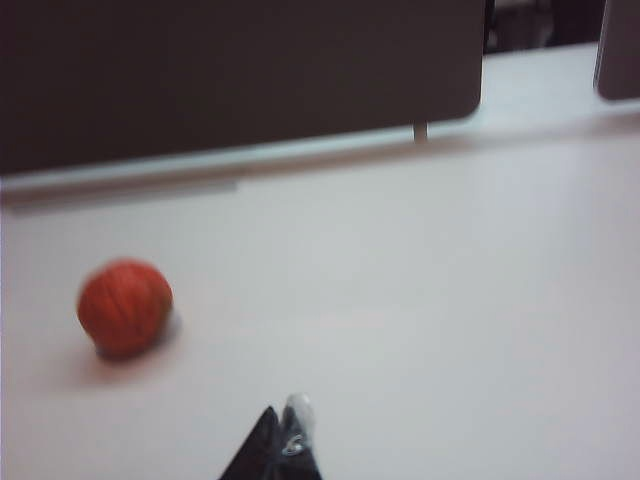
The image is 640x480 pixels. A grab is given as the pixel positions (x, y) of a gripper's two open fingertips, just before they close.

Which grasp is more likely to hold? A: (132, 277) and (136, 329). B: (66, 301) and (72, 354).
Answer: A

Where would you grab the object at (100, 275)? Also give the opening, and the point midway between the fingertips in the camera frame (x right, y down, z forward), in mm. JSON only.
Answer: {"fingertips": [[68, 318], [177, 286]], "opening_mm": 89, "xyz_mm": [-173, 55, 393]}

